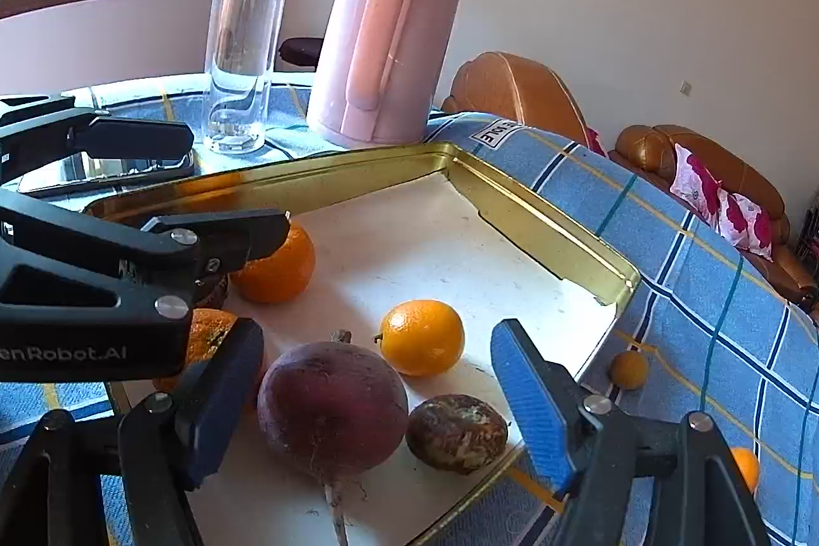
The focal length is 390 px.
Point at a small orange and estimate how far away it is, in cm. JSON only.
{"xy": [422, 337], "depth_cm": 16.5}
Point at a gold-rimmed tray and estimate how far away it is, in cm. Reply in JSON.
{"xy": [549, 229], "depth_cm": 27.6}
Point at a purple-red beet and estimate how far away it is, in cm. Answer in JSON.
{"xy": [333, 410], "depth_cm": 9.5}
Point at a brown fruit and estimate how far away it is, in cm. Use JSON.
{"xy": [457, 432], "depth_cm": 12.2}
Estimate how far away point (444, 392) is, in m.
0.173
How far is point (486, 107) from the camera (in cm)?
145.6
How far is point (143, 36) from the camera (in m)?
1.191
